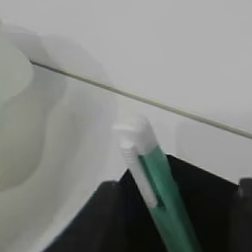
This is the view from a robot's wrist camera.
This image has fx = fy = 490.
pixel <76, 238>/the knife at <167, 211> farther from lens ... The knife at <167, 211>
pixel <219, 26> camera depth ... 37.7 centimetres
Euclidean distance the knife at <167, 211> to pixel <241, 131> ... 13.6 centimetres
pixel <212, 9> depth ... 39.1 centimetres
pixel <145, 89> camera range ... 35.7 centimetres
depth of pixel <241, 131> ... 31.4 centimetres
pixel <94, 71> depth from viewpoint ... 38.2 centimetres
